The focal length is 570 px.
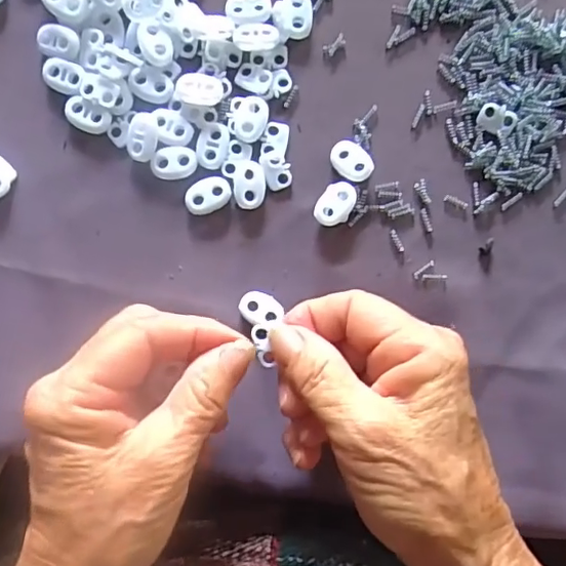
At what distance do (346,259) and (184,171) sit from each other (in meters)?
0.09

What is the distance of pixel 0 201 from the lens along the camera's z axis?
0.28 m

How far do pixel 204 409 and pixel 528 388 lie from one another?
0.16 metres

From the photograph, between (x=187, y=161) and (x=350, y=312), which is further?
(x=187, y=161)

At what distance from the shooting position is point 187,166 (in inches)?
10.90

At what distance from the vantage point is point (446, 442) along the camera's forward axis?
0.20m

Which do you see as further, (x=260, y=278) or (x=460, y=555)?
(x=260, y=278)

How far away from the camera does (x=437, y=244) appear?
0.28 metres

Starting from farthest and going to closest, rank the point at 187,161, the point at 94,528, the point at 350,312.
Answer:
1. the point at 187,161
2. the point at 350,312
3. the point at 94,528

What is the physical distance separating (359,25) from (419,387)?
182 mm

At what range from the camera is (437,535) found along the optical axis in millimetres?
193

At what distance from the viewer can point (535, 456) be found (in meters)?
0.28

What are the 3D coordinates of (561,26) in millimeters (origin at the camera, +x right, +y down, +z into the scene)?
(137, -126, 280)

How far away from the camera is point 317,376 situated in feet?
0.70

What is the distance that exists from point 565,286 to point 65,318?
0.25 m

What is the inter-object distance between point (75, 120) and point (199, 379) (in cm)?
14.7

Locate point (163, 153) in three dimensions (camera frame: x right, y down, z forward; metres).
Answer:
(-0.058, -0.063, 0.275)

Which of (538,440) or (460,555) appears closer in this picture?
(460,555)

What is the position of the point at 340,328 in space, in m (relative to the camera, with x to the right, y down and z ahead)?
(0.023, 0.018, 0.230)

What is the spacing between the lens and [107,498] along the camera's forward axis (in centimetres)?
19.7

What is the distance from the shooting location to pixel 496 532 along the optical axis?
0.20 meters

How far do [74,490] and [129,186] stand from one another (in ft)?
0.48

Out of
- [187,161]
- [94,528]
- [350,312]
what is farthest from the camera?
[187,161]
